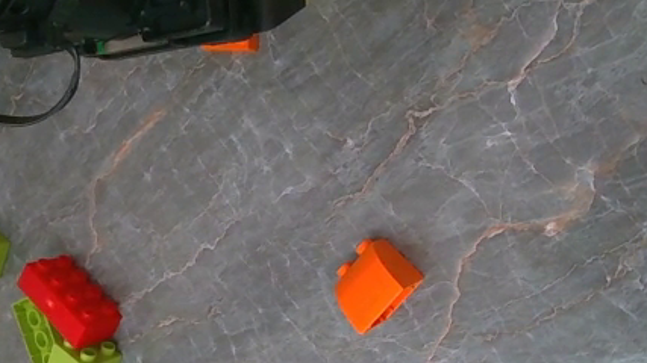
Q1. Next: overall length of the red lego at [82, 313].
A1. 67 millimetres.

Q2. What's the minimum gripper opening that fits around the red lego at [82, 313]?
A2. 36 millimetres.

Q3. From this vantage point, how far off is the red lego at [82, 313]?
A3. 366 millimetres.

